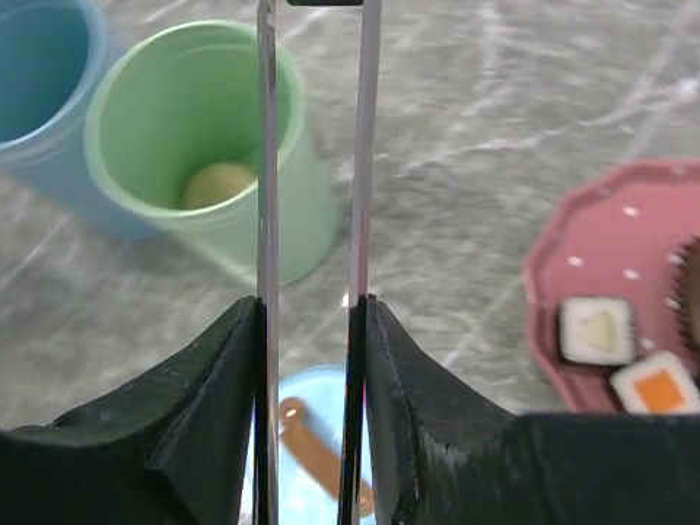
Tell me the distance from the viewpoint to the round ball at (x=218, y=184). Answer: 376 millimeters from the camera.
Which one is closer up, the spot at (x=137, y=398) or the spot at (x=633, y=223)? Answer: The nearer one is the spot at (x=137, y=398).
checking depth order, the spot at (x=540, y=514) or the spot at (x=667, y=375) nearer the camera? Answer: The spot at (x=540, y=514), by the look of it.
what depth is the spot at (x=261, y=451) at Answer: Approximately 138 millimeters.
Estimate the camera's range to the spot at (x=638, y=416). Answer: The camera is 34 millimeters from the spot at (x=638, y=416).
How far away does the spot at (x=560, y=363) sit from the point where this was shot? Answer: Maybe 362 millimeters.
